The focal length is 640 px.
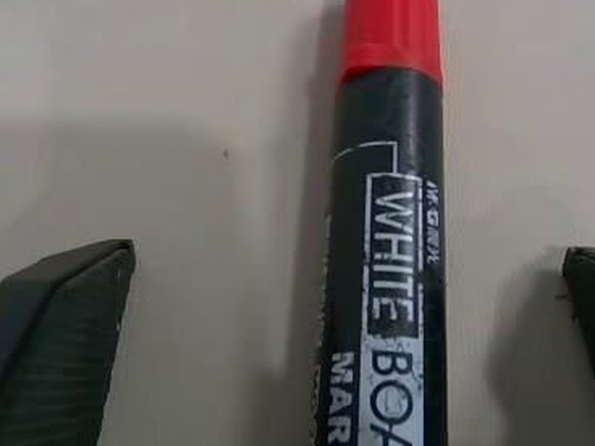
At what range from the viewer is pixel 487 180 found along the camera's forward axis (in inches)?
4.27

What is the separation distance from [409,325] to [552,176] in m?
0.045

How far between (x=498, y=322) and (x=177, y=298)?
51mm

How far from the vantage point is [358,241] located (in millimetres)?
87

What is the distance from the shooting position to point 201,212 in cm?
10.8

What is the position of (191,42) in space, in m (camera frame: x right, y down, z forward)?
(-0.020, -0.034, 0.122)

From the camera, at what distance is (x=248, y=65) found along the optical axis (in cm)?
12.0

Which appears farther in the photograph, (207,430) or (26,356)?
(207,430)

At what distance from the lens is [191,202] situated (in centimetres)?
10.9

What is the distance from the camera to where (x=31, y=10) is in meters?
0.127

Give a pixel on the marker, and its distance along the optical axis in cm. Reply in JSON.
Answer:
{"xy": [388, 243], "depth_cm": 8.6}

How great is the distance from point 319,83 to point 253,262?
0.121 feet

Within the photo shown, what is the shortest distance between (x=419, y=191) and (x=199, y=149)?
42 mm

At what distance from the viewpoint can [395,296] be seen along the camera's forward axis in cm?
8.3

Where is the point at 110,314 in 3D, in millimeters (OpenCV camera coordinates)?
(-25, 12, 87)

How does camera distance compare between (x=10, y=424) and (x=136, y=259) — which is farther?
(x=136, y=259)

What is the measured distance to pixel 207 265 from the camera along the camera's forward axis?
104mm
